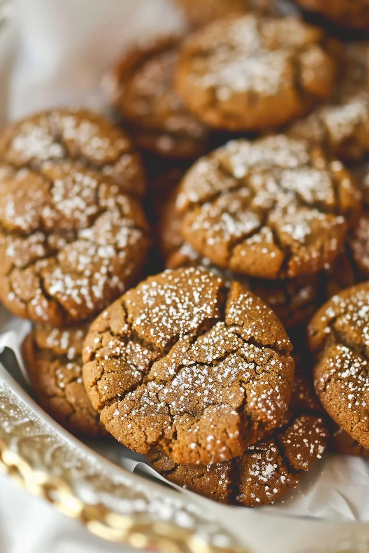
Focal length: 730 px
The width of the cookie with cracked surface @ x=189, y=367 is 64 mm.
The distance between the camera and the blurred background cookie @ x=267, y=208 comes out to 249 mm.
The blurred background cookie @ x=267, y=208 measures 62 mm across.
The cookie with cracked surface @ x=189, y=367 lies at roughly 220 mm from the camera.
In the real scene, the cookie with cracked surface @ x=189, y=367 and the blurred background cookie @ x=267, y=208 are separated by 64 mm, point to point.
